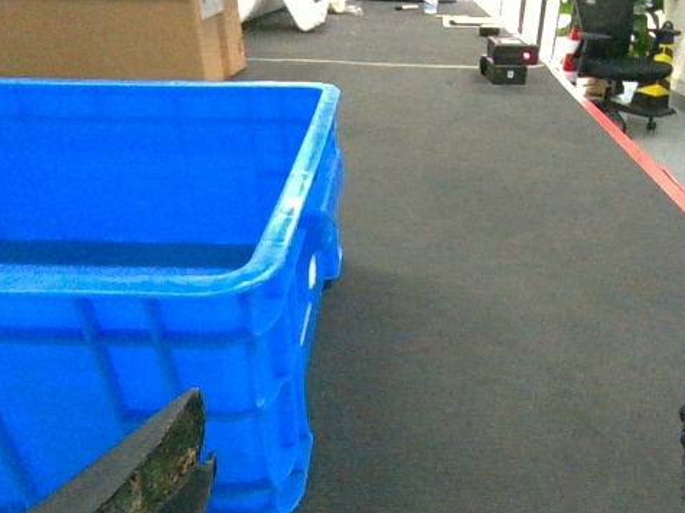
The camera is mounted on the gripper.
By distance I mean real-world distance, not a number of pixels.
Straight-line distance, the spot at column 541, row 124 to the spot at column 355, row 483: 832 mm.
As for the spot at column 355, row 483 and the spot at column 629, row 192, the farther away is the spot at column 629, row 192.
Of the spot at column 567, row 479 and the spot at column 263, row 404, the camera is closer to the spot at column 263, row 404.
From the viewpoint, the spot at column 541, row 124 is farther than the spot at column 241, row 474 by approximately 708 mm.
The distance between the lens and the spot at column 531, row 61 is 1248 mm.
